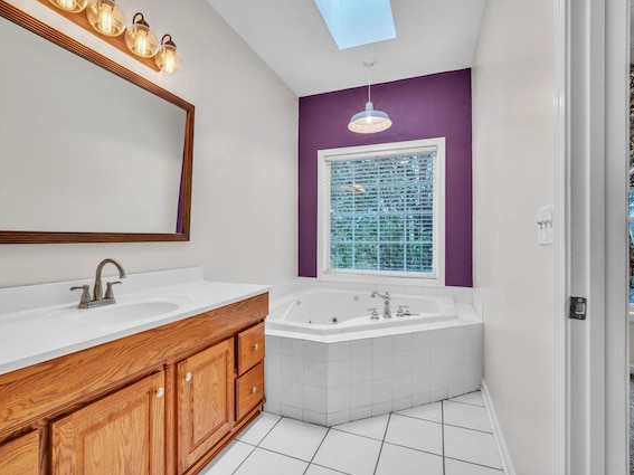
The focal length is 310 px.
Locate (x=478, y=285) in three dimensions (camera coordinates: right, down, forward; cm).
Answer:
(133, 40, 257)

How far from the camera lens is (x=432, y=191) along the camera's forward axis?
306 cm

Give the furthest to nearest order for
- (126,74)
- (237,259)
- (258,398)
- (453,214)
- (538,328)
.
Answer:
(453,214)
(237,259)
(258,398)
(126,74)
(538,328)

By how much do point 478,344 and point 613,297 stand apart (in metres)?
1.61

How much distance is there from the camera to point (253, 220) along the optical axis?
262cm

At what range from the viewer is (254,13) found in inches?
86.2

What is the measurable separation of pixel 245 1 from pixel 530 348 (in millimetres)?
2545

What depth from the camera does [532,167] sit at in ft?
3.82

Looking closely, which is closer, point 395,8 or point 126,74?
point 126,74

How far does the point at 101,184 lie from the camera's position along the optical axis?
1.48 m

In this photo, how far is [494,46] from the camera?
1.85 meters

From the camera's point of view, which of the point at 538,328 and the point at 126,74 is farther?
the point at 126,74

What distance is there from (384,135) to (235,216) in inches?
68.0

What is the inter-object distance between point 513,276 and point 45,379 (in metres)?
1.77

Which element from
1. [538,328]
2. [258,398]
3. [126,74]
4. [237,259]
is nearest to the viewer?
[538,328]

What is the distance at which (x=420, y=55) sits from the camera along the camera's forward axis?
2645 mm

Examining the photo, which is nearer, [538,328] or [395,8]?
[538,328]

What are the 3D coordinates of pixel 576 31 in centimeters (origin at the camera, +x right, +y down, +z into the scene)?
(70, -55, 84)

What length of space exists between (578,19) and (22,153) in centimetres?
188

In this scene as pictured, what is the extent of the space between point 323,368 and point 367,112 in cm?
184

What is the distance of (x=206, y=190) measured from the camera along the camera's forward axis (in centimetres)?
211

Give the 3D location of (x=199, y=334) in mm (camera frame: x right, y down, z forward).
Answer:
(-510, 423, 1361)

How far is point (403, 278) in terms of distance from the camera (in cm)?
308
